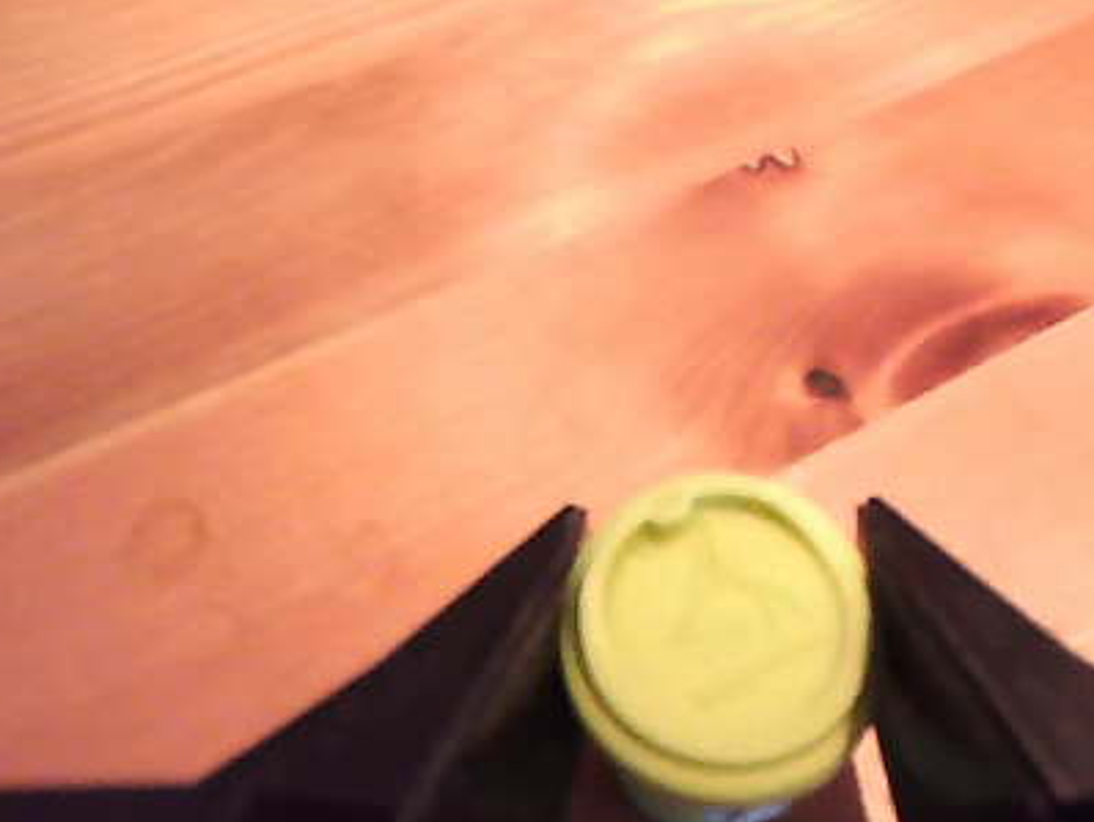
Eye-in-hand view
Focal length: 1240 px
What's the distance to the green coffee capsule from the camera position? (in m)
0.108 m

What's the grasp width for the green coffee capsule? (in m)
0.029 m

